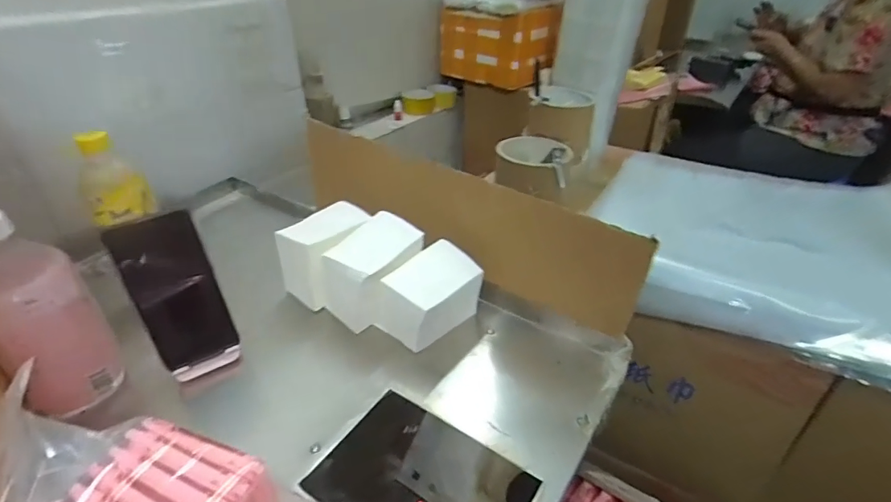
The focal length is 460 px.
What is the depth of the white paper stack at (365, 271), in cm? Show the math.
Edges: (396, 215), (332, 314)
True size across the view ≈ 14.3 cm
Apparent size = √((396 − 332)² + (314 − 215)²) = 118 px
Depth = focal length × true size ÷ apparent size = 460 × 14.3 ÷ 118 = 55.7 cm
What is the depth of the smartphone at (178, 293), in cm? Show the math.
Edges: (141, 220), (203, 365)
True size across the view ≈ 16.2 cm
Apparent size = √((203 − 141)² + (365 − 220)²) = 158 px
Depth = focal length × true size ÷ apparent size = 460 × 16.2 ÷ 158 = 47.2 cm
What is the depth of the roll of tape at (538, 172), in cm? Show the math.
Edges: (495, 155), (572, 155)
True size across the view ≈ 10.7 cm
Apparent size = 572 − 495 = 77 px
Depth = focal length × true size ÷ apparent size = 460 × 10.7 ÷ 77 = 63.9 cm
